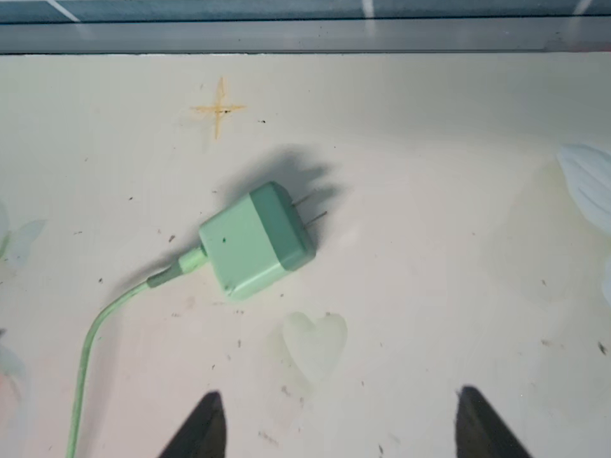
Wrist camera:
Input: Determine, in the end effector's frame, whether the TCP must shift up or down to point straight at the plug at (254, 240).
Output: down
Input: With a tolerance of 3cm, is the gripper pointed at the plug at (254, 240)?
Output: No.
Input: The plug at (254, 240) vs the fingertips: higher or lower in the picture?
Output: Higher.
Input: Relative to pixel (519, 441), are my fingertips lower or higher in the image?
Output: Higher.
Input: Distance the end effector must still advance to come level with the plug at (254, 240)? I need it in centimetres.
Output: 11.0
